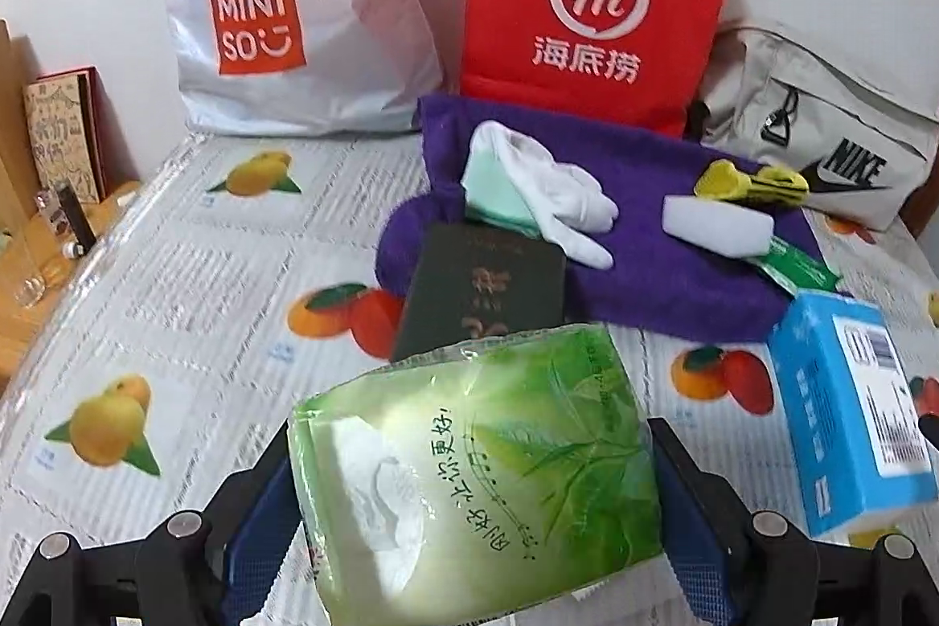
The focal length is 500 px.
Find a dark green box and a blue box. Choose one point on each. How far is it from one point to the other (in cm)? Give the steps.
Dark green box: at (485, 292), depth: about 24.2 cm
Blue box: at (850, 412), depth: about 21.9 cm
Offset in the image plane: about 22.3 cm
Depth offset = 24.2 - 21.9 = 2.3 cm
Total distance = sqrt(offset in the image plane^2 + depth offset^2) = sqrt(22.3^2 + 2.3^2) = 22.4 cm
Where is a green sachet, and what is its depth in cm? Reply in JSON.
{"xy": [802, 272], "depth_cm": 34.1}
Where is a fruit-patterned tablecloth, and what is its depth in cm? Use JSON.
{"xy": [163, 300], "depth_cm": 28.9}
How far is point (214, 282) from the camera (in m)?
0.304
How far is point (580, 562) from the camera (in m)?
0.086
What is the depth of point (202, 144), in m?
0.411
